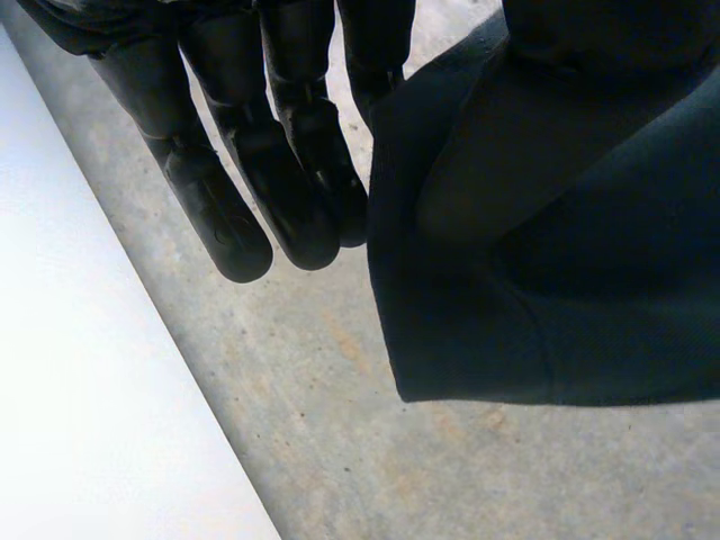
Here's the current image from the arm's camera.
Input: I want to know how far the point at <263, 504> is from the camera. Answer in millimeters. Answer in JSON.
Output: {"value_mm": 587}
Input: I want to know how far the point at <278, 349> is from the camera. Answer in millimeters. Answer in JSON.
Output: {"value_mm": 628}
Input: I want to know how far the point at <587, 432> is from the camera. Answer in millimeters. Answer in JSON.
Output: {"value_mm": 508}
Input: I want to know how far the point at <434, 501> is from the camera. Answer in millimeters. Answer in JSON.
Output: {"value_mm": 536}
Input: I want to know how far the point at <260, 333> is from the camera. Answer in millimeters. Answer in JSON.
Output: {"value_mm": 640}
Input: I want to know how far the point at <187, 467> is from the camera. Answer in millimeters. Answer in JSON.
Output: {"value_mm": 521}
